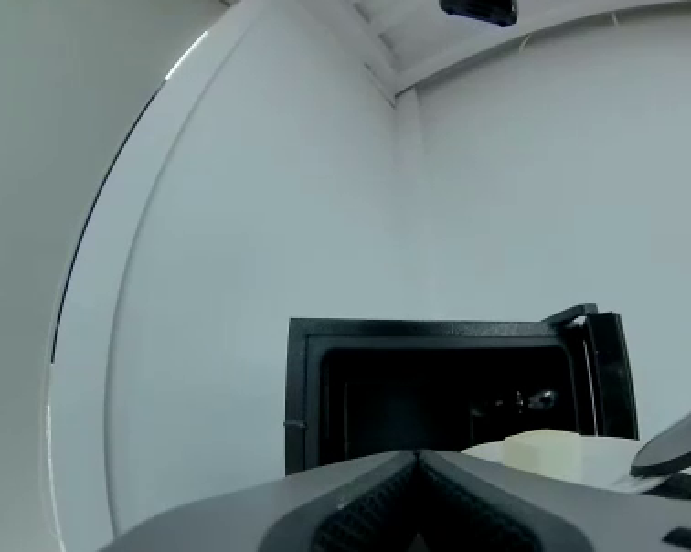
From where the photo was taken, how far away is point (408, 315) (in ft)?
3.685

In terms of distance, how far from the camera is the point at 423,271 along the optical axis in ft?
3.900

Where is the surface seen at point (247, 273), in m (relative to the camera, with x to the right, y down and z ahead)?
(-0.241, -0.009, 0.696)

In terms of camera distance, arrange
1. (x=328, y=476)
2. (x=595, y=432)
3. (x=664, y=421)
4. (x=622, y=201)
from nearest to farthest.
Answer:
1. (x=328, y=476)
2. (x=595, y=432)
3. (x=664, y=421)
4. (x=622, y=201)

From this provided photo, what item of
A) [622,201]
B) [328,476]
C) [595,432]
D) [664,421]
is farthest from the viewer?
[622,201]

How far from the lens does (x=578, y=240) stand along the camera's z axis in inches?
31.20

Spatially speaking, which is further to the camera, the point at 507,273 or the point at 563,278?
the point at 507,273

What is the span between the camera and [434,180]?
1.385 meters

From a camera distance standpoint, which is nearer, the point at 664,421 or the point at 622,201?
the point at 664,421

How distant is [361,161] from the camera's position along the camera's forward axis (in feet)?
3.749

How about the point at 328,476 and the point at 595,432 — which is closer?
the point at 328,476

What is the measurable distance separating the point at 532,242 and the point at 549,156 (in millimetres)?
457

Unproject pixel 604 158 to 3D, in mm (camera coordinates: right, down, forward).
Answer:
(1026, -552, 805)

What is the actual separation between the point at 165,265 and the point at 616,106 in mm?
1800

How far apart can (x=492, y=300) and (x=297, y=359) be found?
2.910ft

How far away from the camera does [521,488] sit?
5.4 cm

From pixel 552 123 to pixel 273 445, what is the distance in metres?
1.700

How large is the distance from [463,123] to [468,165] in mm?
356

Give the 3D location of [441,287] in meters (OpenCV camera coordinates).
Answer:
(0.403, 0.045, 1.119)

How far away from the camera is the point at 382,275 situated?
1.070 meters

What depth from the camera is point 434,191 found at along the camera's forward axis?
53.32 inches

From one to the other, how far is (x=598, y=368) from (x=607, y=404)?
4.8 cm

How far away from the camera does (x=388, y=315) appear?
3.394 feet
